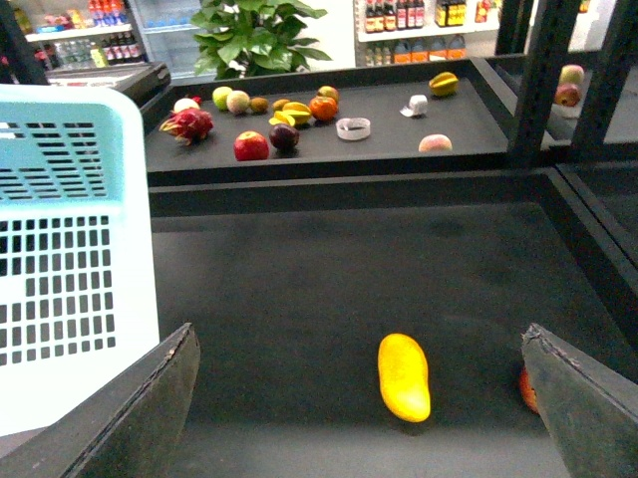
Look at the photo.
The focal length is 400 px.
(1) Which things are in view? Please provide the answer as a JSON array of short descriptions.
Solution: ["pale perforated basket", "yellow oblong object", "assorted fruit-like items", "black shelving surfaces", "leafy green plant", "rows of bottles", "gripper fingers"]
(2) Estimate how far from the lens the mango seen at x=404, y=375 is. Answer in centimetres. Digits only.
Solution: 49.5
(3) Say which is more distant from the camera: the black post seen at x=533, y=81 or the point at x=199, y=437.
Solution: black post seen at x=533, y=81
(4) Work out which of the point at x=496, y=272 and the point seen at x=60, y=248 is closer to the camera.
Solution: point seen at x=60, y=248
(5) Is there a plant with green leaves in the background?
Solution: Yes, a plant with green leaves is visible in the background.
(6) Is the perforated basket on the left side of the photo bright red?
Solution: No, the perforated basket on the left is white to pale blue.
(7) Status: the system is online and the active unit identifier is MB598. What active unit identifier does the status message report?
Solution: The status message reports the active unit identifier as MB598.
